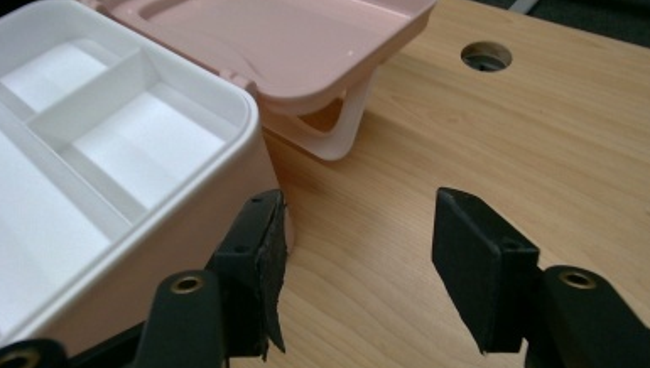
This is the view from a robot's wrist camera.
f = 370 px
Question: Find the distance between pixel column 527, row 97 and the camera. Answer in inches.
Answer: about 13.2 in

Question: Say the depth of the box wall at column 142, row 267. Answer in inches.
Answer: about 6.0 in

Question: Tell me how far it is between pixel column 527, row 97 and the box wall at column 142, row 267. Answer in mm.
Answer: about 341 mm

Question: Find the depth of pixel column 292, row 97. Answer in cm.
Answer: about 20.1 cm

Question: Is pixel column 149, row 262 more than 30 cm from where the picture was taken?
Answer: no

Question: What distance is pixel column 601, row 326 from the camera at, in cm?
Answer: about 5.5 cm

